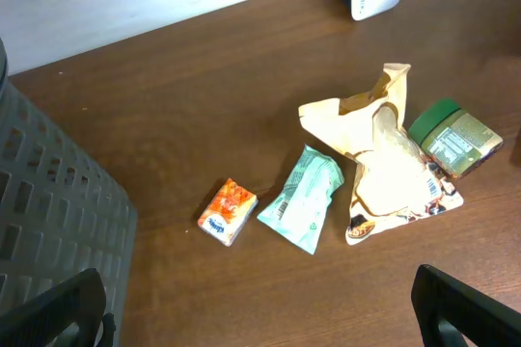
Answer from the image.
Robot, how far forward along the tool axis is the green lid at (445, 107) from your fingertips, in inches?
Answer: 11.8 inches
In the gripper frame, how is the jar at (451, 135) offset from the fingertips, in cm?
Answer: Right 22.1 centimeters, down 4.6 centimeters and forward 27.4 centimeters
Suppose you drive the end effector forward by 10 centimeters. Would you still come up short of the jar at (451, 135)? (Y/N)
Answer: Y
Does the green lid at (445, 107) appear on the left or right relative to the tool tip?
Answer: Right
